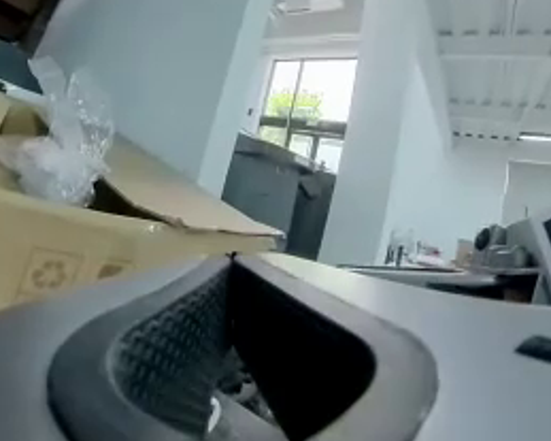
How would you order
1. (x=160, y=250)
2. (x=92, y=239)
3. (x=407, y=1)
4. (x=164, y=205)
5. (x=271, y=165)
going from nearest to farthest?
(x=92, y=239), (x=160, y=250), (x=164, y=205), (x=271, y=165), (x=407, y=1)

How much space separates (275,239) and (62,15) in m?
1.906

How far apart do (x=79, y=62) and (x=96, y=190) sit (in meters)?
1.107

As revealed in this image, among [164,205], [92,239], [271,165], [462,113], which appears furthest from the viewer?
[462,113]

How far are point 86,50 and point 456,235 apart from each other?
6.165 meters

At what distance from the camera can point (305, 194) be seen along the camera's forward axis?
1.592m

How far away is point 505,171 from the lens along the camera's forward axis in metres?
5.248

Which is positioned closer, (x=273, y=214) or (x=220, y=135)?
(x=220, y=135)

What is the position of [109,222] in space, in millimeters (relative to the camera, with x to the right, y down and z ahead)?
(-158, 9, 293)

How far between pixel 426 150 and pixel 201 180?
522.0 cm

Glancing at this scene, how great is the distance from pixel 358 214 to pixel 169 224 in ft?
3.770

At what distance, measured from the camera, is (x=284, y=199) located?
4.218 ft

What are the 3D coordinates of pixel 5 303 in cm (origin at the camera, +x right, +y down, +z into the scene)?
(-23.5, 9.5, 24.5)

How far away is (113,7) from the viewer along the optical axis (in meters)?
1.038

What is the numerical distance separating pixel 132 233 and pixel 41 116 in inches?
19.78

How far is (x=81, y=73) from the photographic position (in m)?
0.347

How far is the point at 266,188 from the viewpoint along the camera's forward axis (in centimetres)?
115.7

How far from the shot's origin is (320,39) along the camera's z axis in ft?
10.816

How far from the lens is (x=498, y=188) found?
17.489ft

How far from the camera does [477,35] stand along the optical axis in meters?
2.488

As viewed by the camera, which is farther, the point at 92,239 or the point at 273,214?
the point at 273,214

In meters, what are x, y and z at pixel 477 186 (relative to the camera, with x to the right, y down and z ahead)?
(3.571, -0.395, 5.471)
